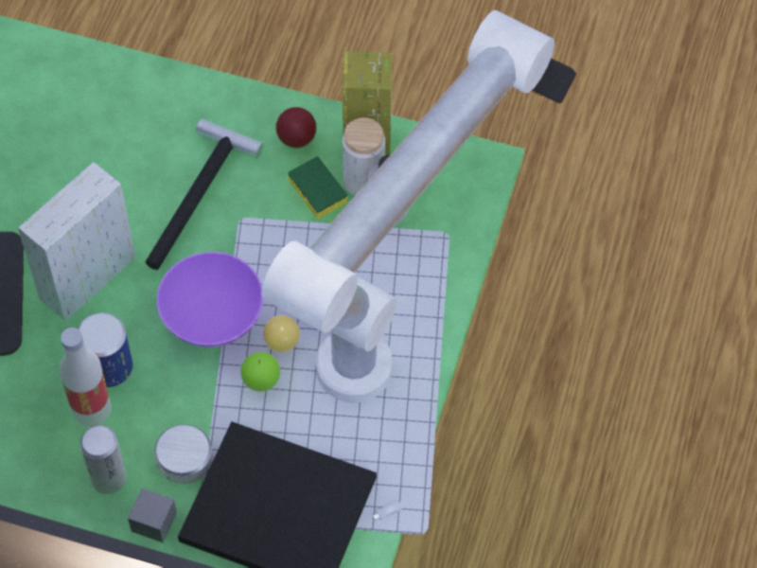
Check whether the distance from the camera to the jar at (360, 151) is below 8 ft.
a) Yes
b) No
b
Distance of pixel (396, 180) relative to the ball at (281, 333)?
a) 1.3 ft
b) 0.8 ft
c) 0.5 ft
a
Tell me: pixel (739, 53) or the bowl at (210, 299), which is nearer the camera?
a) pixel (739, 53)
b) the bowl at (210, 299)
b
